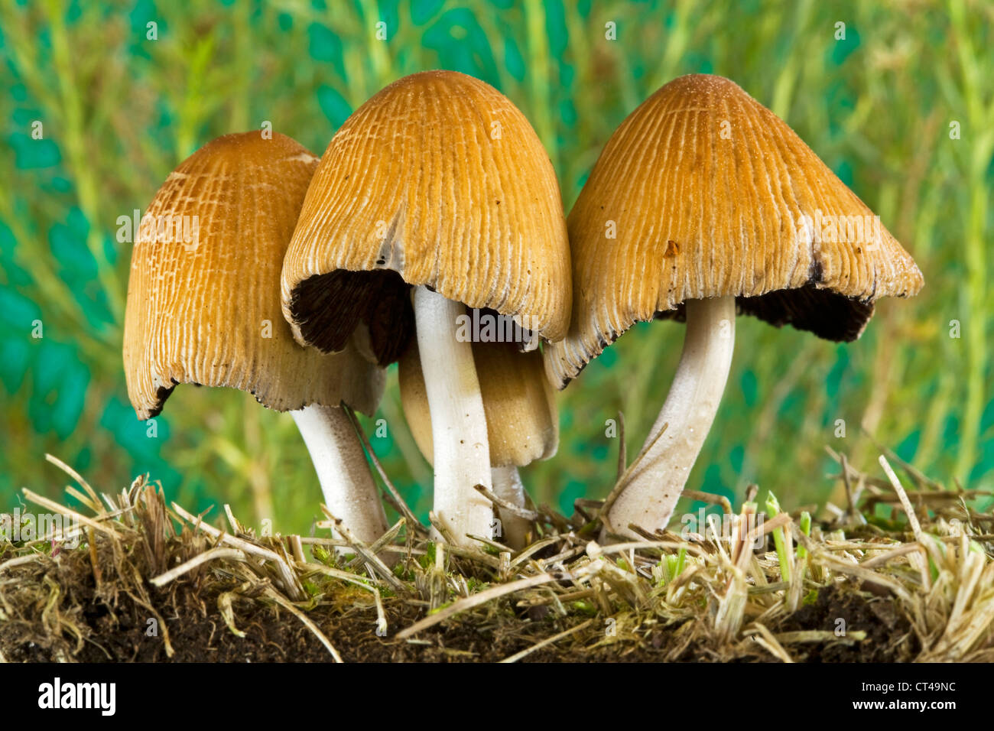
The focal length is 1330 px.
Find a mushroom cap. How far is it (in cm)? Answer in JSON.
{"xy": [721, 227], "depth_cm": 17.0}
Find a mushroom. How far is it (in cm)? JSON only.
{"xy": [436, 243], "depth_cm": 16.6}
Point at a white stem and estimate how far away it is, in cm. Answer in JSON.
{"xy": [454, 417], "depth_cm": 18.9}
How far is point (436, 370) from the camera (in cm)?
18.8
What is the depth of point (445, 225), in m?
0.167
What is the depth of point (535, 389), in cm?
19.9
